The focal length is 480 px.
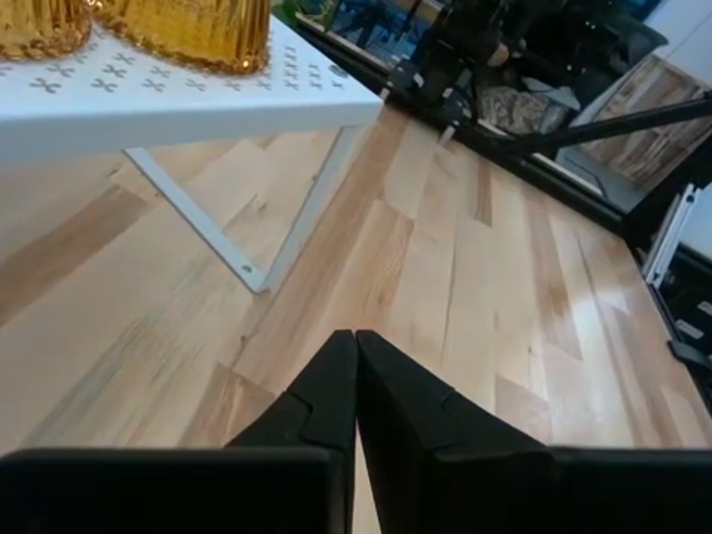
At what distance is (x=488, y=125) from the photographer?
75.9 cm

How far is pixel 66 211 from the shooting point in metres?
0.271

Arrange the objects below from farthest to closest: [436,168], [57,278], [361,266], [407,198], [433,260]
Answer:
[436,168] → [407,198] → [433,260] → [361,266] → [57,278]

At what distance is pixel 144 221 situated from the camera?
297mm

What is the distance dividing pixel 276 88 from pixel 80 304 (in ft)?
0.491

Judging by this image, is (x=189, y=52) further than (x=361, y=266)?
No

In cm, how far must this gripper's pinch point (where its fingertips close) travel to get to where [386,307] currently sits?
24.8

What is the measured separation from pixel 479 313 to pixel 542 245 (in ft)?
0.724

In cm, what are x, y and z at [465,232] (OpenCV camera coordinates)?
(11.3, -3.6, 51.6)

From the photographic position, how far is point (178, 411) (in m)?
0.222

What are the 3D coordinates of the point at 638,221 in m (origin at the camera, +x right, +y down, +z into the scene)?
(0.410, -0.066, 0.734)

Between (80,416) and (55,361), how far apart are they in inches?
1.19

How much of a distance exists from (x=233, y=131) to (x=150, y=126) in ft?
0.113

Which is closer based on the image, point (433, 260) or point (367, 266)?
point (367, 266)

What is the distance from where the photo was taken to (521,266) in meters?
0.519

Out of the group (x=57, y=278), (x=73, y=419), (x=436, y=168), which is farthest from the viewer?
(x=436, y=168)

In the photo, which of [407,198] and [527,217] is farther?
[527,217]

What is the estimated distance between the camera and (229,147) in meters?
0.407

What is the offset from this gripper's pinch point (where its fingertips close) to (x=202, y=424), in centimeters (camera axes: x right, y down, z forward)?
(-7.4, 5.6, 11.4)

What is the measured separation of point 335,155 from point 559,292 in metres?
0.357

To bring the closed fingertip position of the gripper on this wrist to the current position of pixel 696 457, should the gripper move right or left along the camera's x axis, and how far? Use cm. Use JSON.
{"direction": "right", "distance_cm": 2.5}

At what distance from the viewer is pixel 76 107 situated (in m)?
0.120

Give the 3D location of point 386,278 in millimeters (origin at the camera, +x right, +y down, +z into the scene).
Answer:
(23, 9, 384)

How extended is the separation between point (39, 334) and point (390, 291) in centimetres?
23.8

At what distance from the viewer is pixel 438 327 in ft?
1.217

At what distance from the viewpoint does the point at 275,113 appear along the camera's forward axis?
178 millimetres

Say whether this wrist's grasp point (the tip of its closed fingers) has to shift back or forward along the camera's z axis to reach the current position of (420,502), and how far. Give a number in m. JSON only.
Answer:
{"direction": "back", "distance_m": 0.047}
